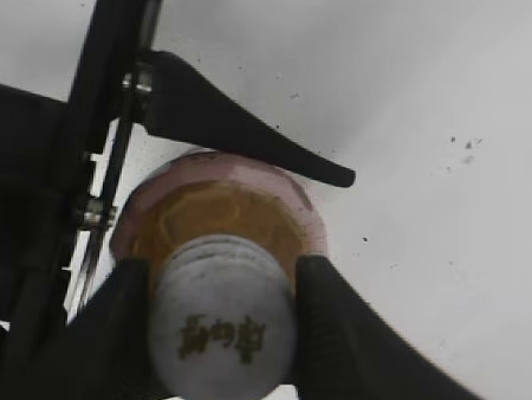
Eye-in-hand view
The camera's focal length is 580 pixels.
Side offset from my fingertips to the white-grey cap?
0.1 cm left
